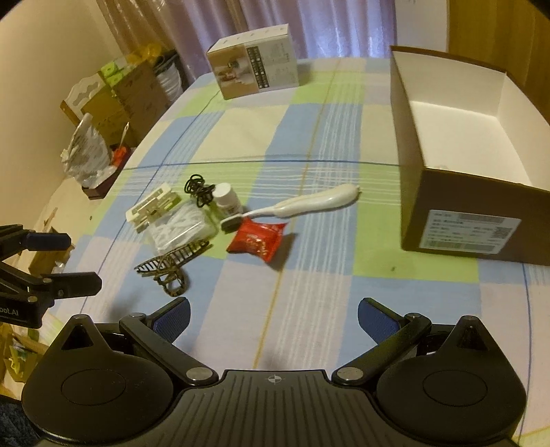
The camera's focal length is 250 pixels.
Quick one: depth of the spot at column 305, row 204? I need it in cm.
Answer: about 30.7 cm
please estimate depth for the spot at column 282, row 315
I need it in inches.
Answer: about 9.8 in
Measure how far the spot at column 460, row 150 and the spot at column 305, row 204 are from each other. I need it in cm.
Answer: about 27.3 cm
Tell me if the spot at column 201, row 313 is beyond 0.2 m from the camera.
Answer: yep
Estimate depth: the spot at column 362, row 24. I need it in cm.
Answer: about 100.3 cm
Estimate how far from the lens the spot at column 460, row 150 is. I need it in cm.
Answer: about 31.1 cm
